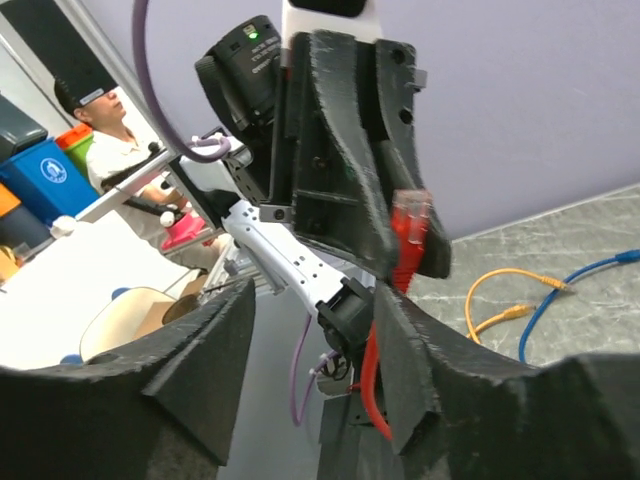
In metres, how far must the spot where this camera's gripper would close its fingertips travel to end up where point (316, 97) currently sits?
0.086

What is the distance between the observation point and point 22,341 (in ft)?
5.882

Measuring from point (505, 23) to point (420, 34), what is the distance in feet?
0.398

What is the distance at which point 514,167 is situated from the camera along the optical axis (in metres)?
0.685

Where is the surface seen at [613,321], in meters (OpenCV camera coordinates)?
(0.344, 0.101, 0.468)

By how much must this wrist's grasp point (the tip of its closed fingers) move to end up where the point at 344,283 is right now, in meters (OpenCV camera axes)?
(0.028, 0.042, 0.370)

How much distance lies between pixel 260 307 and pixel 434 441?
836mm

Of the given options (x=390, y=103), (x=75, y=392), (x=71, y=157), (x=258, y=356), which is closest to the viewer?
(x=75, y=392)

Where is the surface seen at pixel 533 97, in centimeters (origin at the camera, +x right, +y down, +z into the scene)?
(32.6, -22.2, 61.8)

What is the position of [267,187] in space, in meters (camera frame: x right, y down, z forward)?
(-0.048, -0.040, 0.317)

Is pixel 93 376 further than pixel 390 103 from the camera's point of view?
No

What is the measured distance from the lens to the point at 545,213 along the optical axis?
675 millimetres

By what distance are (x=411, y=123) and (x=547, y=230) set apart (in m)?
0.565

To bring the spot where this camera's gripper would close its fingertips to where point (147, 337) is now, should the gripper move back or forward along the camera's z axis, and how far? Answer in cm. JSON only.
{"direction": "back", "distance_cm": 6.1}

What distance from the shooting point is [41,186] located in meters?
2.246

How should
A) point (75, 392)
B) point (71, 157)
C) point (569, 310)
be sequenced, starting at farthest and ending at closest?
point (71, 157)
point (569, 310)
point (75, 392)

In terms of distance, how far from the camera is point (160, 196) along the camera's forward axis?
145.1 centimetres

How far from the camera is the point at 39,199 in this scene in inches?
88.64

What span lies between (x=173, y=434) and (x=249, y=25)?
0.248m

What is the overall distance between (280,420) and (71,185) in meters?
2.420

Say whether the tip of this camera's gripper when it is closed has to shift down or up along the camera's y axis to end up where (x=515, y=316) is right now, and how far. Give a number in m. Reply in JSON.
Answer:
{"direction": "down", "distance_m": 0.090}

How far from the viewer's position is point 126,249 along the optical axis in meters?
2.256

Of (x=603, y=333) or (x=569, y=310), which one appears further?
(x=569, y=310)

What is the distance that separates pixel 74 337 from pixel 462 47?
206.8 centimetres

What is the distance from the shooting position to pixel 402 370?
0.293ft

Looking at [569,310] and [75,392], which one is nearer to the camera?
[75,392]

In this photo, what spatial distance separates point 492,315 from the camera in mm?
562
